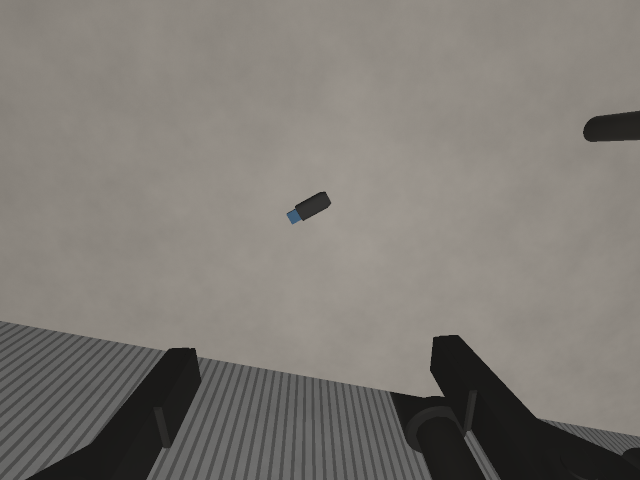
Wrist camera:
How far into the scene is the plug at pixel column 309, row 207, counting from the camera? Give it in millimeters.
Roughly 306 millimeters.

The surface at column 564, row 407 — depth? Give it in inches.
It's 17 inches away.

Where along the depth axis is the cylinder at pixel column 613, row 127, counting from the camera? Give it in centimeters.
28 centimeters, roughly.

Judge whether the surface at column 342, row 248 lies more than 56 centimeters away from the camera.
No

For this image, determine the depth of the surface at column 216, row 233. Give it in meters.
The camera is 0.33 meters from the surface at column 216, row 233.

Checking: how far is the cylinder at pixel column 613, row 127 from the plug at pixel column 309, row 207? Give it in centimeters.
I get 31 centimeters.

